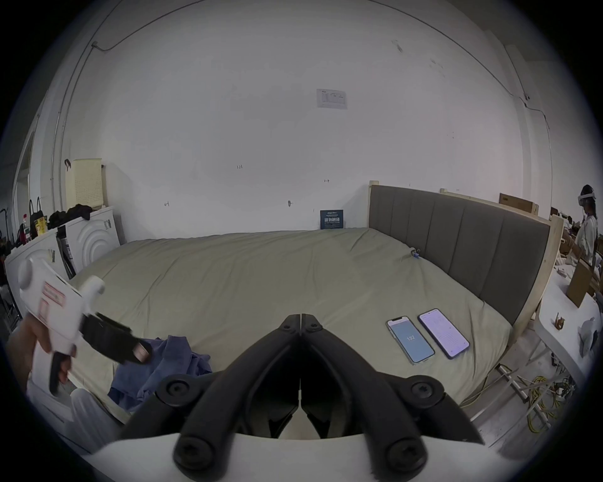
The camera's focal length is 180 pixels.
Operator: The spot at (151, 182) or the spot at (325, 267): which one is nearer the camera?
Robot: the spot at (325, 267)
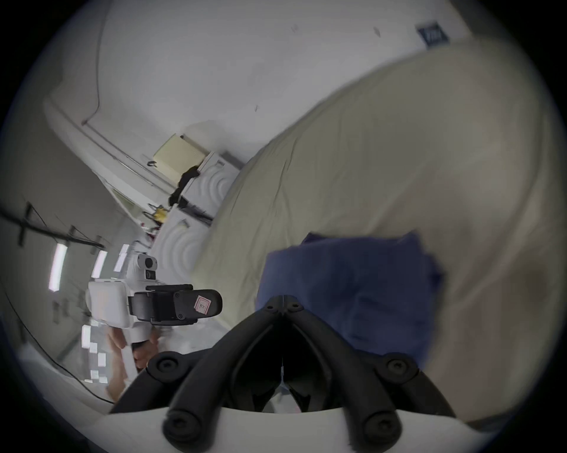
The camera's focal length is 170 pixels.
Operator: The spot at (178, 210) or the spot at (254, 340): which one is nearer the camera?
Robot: the spot at (254, 340)
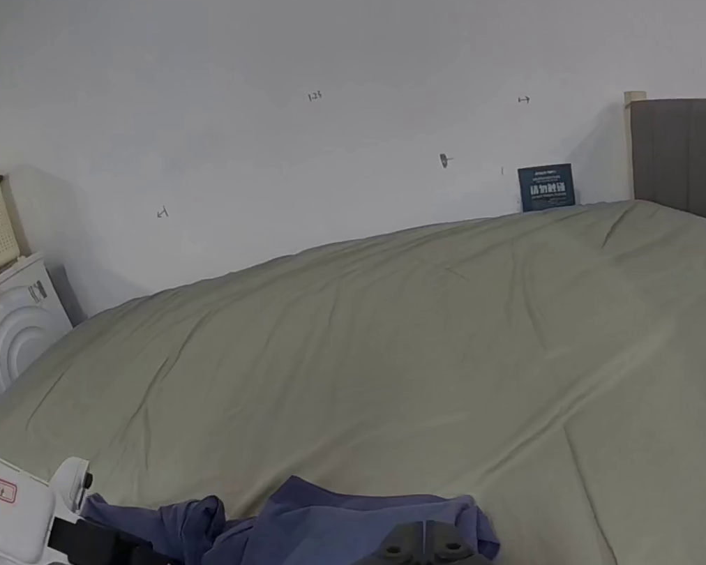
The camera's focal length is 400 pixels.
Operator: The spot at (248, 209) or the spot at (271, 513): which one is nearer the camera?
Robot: the spot at (271, 513)
